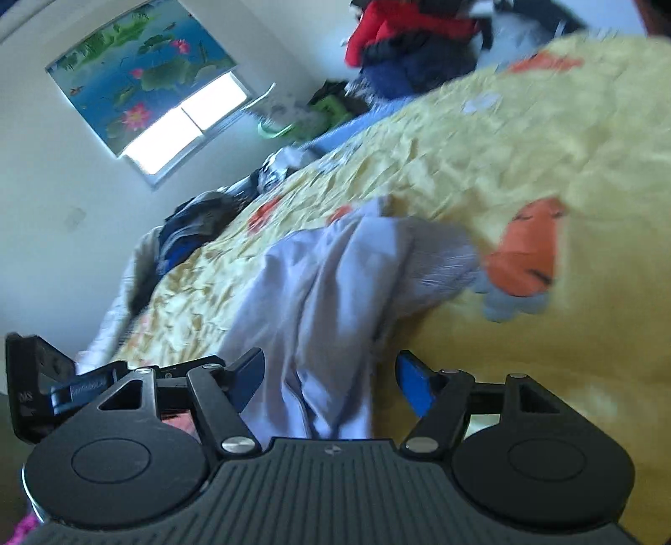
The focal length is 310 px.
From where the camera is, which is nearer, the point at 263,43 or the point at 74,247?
the point at 74,247

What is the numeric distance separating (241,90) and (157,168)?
3.054 feet

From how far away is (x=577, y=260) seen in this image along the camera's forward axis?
0.12 metres

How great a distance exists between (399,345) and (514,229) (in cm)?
10.0

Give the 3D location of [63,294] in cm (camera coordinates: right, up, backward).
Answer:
(-184.1, -10.0, -156.5)

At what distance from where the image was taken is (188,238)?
73.8cm

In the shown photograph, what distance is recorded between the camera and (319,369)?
0.16m

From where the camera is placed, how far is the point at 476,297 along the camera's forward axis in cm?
15.7

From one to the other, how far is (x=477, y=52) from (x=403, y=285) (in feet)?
4.81

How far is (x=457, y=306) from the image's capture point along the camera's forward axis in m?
0.16

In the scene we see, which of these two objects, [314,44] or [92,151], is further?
[314,44]

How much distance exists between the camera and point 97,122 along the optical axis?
152.8 cm

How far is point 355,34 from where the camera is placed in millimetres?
1193

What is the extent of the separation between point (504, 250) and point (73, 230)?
2.35m

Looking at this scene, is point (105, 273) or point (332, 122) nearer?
point (105, 273)

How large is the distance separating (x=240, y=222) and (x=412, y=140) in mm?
461

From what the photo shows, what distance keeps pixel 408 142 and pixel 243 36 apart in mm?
2643

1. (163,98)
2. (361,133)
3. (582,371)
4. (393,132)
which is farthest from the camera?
(163,98)

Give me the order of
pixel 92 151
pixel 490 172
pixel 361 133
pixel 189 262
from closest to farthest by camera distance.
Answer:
pixel 490 172
pixel 361 133
pixel 189 262
pixel 92 151

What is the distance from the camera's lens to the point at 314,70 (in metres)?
2.26

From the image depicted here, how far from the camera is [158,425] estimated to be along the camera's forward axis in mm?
56

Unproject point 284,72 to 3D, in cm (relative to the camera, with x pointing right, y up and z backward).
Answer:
(-40.3, 179.6, -225.6)

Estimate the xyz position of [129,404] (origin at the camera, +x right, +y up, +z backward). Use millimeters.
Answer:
(-58, -36, -72)
